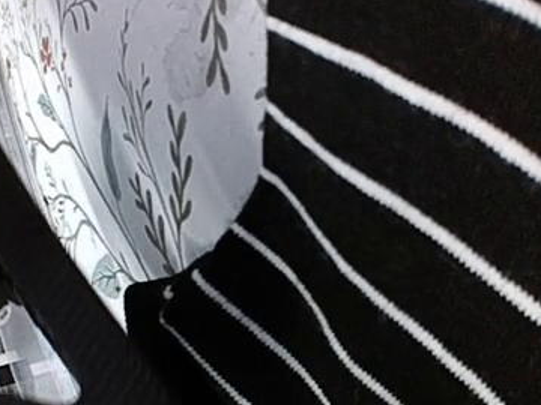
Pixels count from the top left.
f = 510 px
### What's the distance from my viewpoint to the surface at (15, 137)?
Its depth is about 10.0 inches.

### What's the distance from my viewpoint to the surface at (480, 161)?
Its depth is about 1.9 inches.

### What's the distance from my viewpoint to the sock at (507, 201)?
Its depth is about 1.9 inches.

### What's the distance from my viewpoint to the surface at (51, 140)?
Its depth is about 7.5 inches.

